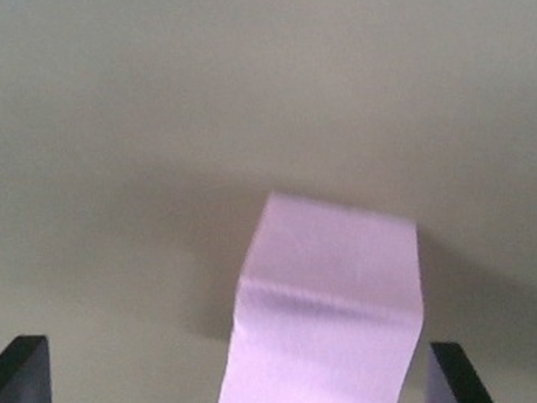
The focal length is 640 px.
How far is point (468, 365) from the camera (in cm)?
13.6
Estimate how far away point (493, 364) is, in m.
0.270
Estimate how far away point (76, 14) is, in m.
0.243
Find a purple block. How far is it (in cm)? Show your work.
Location: (327, 308)
Edges: (236, 301), (416, 344)
Apparent span = √((416 - 236)² + (344 - 301)²) = 185 px
Physical span ≈ 5.9 cm
Distance = focal length · physical span / apparent span = 640 · 5.9 / 185 = 20.4 cm
